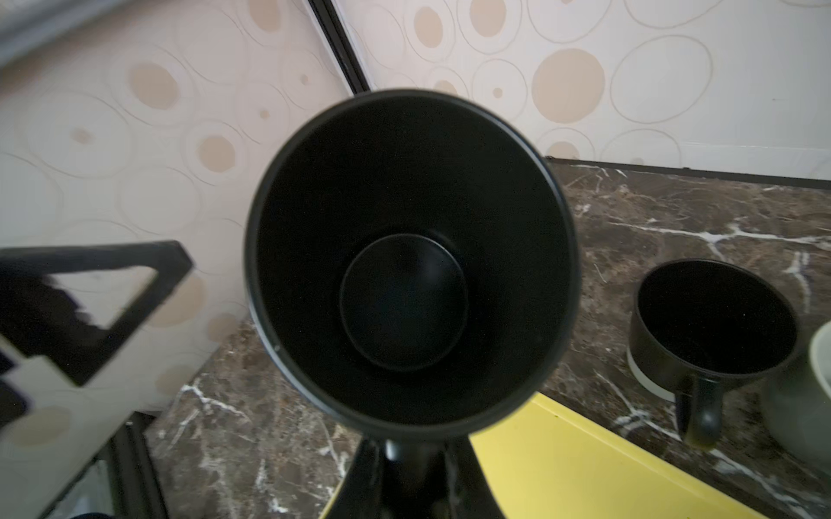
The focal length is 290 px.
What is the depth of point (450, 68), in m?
0.533
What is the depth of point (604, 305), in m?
0.335
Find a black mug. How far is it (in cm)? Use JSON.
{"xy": [714, 327], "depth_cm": 25.2}
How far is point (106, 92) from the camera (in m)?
0.397
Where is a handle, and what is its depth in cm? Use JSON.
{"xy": [697, 406], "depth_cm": 19.6}
